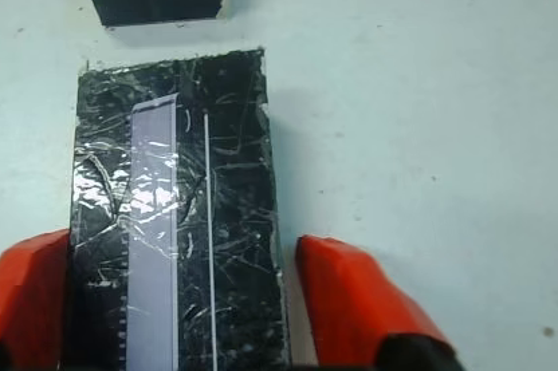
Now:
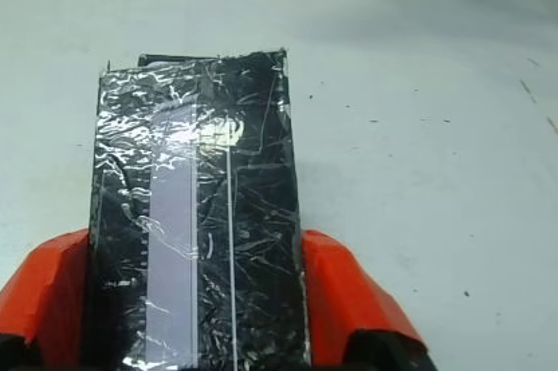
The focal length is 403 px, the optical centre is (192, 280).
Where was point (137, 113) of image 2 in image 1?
moved
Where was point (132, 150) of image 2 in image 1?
moved
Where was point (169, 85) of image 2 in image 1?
moved
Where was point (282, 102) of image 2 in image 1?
moved
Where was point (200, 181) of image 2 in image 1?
moved
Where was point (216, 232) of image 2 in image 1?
moved
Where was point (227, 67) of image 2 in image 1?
moved
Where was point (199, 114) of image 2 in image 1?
moved
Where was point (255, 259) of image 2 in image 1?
moved
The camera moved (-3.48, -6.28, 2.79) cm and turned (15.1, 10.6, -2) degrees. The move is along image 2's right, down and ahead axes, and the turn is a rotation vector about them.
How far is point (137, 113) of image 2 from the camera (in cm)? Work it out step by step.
Match in image 1: it moved, so can't triangulate
Depth by eye ~ 12.6 cm
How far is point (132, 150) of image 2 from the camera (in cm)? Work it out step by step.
Match in image 1: it moved, so can't triangulate
Depth by eye ~ 12.2 cm
